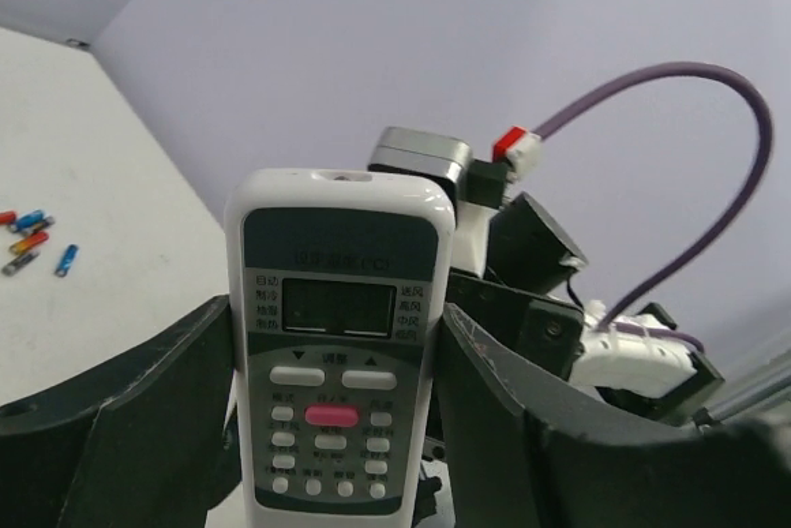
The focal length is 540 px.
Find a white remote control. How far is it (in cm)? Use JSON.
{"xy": [341, 254], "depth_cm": 12.5}
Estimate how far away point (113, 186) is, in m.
0.679
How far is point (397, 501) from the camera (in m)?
0.154
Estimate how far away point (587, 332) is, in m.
0.405
